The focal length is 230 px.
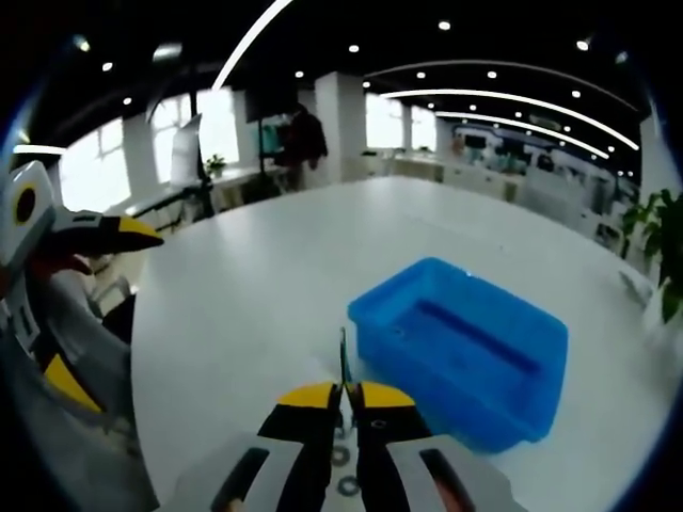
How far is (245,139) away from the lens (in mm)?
3548

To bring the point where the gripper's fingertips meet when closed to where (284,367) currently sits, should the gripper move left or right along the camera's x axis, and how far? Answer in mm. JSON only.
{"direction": "left", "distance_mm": 57}

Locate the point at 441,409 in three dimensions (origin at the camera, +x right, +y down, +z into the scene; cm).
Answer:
(6.9, 9.8, 13.0)

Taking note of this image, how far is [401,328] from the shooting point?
0.217 meters

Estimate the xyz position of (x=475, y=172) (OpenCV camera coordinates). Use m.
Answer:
(1.444, -1.106, 2.023)

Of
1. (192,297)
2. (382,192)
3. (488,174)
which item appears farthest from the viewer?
(488,174)

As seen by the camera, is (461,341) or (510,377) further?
(461,341)

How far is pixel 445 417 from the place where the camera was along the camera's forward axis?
130 mm

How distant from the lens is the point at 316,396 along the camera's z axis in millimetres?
86

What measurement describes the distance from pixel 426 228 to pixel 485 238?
13.3 cm

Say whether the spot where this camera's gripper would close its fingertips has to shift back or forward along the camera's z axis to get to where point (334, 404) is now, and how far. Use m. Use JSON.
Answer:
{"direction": "back", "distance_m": 0.047}

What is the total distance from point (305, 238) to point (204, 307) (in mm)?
227

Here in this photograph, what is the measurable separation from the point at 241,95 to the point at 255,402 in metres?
4.914

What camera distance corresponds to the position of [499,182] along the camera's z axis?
1844 mm

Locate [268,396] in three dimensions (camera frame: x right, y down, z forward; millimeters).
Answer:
(-62, 101, 158)

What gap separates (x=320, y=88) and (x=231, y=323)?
4.420 m

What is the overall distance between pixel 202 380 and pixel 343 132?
407.1cm

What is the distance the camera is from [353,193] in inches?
28.75

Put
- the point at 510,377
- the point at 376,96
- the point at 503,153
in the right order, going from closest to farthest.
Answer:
the point at 510,377 → the point at 503,153 → the point at 376,96

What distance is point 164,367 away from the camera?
16.7 centimetres

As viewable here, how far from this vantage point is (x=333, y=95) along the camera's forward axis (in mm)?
2981

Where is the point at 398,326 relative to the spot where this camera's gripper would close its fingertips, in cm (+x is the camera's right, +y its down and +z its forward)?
(5.0, -0.7, 9.2)

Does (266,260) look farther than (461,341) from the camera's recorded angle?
Yes

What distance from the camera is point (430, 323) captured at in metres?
0.219

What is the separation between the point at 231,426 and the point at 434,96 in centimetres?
626.7

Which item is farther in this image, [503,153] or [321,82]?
[503,153]

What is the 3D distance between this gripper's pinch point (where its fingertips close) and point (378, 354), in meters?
0.045
